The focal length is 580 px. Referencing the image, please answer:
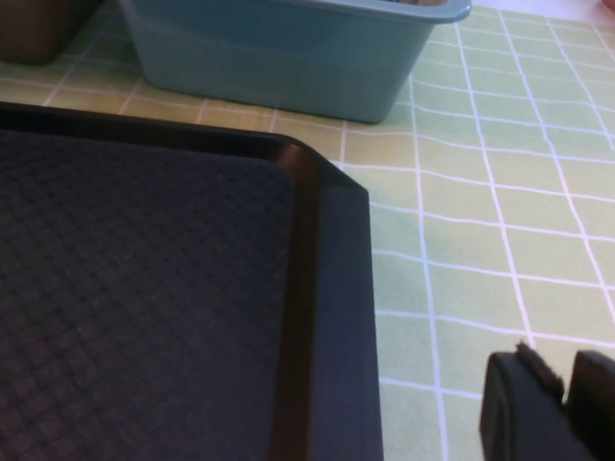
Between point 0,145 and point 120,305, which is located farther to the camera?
point 0,145

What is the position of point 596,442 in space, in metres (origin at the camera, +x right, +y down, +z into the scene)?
(0.047, 0.035, 0.093)

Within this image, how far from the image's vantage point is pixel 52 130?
339mm

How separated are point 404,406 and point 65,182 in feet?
0.683

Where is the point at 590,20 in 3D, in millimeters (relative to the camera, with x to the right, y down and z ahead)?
(261, -194, 530)

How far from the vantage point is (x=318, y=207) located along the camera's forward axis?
11.38 inches

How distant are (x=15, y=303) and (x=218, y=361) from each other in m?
0.091

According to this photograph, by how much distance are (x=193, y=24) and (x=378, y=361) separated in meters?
0.217

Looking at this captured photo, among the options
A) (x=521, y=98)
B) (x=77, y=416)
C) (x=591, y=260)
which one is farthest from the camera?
(x=521, y=98)

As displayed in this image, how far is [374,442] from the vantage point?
200 millimetres

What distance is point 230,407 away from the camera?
0.223 meters

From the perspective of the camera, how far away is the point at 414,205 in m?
0.323

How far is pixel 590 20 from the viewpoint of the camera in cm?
52.9

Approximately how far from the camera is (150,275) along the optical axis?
0.269 metres

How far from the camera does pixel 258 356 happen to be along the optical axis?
0.240 metres

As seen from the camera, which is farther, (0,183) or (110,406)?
(0,183)

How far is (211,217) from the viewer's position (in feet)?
0.987

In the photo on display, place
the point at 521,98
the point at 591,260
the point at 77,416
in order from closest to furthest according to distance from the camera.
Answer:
the point at 77,416
the point at 591,260
the point at 521,98

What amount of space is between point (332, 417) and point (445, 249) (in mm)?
125

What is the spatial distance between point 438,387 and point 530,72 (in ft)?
1.001

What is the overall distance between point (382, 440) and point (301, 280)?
0.286 ft

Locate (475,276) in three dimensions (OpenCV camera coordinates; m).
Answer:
(0.083, 0.023, 0.285)

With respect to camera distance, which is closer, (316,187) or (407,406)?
(407,406)
